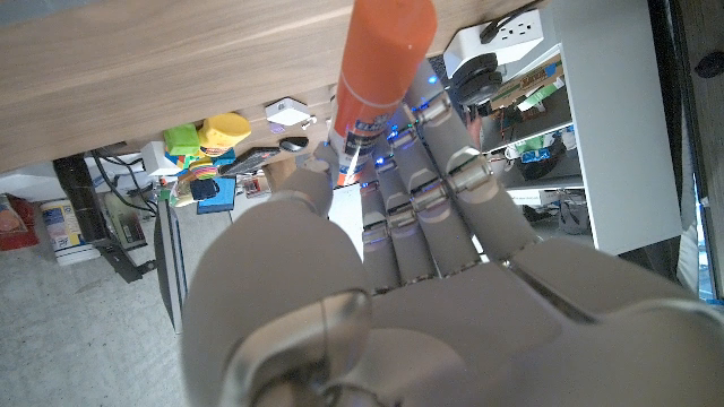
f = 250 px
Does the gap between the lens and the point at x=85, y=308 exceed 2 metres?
Nope.

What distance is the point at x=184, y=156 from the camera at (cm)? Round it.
62 centimetres.

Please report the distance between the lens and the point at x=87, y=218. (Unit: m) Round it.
0.53 metres.

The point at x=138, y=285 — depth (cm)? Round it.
119 centimetres.

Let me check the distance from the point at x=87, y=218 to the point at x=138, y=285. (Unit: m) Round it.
0.87 metres.

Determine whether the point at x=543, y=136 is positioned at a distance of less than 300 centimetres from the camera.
Yep.

